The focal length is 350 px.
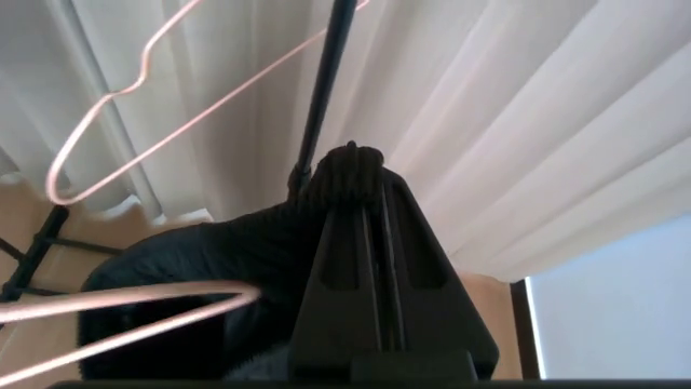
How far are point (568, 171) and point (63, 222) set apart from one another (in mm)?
1517

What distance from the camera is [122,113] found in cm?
75.0

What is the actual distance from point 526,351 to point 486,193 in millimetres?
759

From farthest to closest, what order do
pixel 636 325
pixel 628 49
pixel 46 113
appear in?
pixel 636 325 > pixel 46 113 > pixel 628 49

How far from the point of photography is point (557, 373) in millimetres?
1166

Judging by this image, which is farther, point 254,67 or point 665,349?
point 665,349

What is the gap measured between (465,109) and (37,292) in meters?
1.306

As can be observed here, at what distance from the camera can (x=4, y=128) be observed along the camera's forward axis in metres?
0.857

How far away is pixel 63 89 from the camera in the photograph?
764 mm

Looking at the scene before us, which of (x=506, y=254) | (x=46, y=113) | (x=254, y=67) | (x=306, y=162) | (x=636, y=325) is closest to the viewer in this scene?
(x=306, y=162)

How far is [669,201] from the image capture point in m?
0.865

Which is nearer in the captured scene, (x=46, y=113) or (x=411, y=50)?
(x=411, y=50)

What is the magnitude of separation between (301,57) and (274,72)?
8.3 centimetres

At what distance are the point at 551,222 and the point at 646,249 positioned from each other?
0.820ft

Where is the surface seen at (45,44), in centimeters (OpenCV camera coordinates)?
(-58.3, -29.4, 66.7)

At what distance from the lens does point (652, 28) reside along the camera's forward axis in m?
0.510

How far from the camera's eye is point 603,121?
66.9 centimetres

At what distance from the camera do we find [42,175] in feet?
3.475

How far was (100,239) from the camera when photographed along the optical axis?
1.164 meters

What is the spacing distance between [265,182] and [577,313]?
1.081m

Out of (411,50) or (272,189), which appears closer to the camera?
(411,50)

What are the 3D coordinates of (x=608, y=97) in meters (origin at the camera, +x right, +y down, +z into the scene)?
(0.472, -0.176, 0.620)

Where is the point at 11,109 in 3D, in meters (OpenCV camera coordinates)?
(-0.773, -0.200, 0.792)
